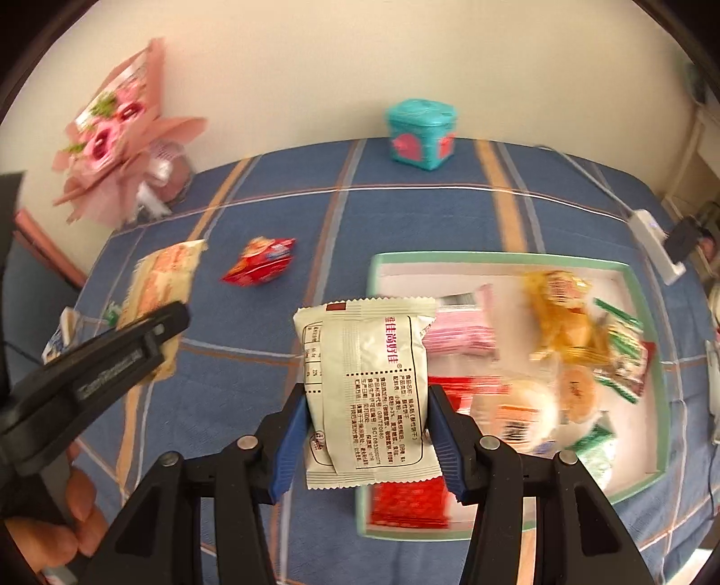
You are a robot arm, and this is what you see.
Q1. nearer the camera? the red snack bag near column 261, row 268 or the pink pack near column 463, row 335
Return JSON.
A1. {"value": "pink pack"}

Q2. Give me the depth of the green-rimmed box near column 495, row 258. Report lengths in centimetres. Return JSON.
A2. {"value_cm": 23.1}

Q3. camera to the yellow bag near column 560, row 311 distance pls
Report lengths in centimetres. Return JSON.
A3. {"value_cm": 16.9}

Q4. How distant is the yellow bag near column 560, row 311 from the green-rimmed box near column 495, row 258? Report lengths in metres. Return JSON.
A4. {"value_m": 0.084}

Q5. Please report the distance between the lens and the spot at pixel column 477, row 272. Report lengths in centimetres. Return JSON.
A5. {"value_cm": 24.6}

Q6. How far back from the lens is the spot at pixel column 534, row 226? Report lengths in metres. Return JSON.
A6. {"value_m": 0.267}

